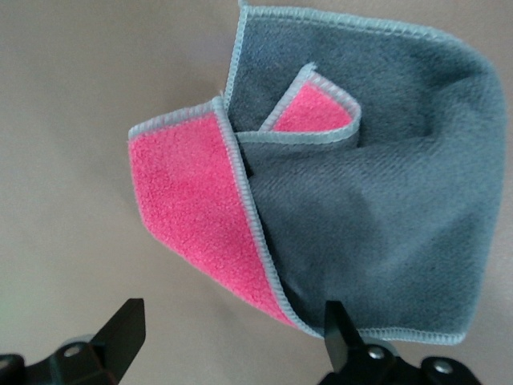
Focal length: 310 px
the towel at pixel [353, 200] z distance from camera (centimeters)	14.3
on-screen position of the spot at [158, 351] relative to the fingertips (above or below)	below
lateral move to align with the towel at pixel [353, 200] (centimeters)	right: 5.4
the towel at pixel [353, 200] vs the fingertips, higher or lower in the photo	higher
